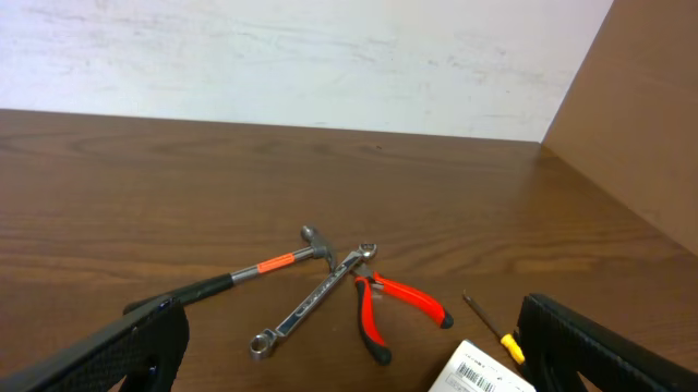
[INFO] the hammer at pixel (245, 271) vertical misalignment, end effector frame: down by 12.1 cm
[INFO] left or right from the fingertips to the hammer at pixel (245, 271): left
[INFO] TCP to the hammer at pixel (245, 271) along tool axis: 18.4 cm
